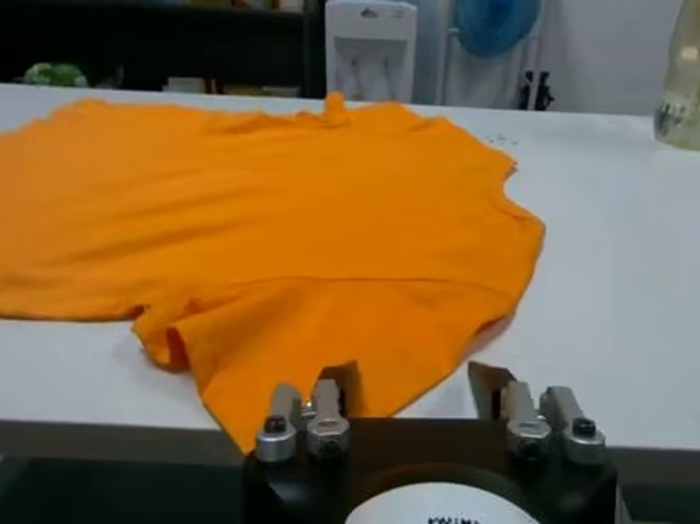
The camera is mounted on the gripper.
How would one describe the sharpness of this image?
Somewhat soft and slightly blurry
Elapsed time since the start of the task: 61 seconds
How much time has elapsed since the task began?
61 seconds
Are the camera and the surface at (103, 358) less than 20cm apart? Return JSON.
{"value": false}
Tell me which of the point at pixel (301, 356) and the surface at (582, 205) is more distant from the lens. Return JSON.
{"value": "surface at (582, 205)"}
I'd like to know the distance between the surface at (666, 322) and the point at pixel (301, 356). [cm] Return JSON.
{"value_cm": 21.3}
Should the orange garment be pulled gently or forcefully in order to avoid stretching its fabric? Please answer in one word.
Gently
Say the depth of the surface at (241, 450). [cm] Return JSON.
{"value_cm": 20.6}
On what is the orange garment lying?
On a white tabletop
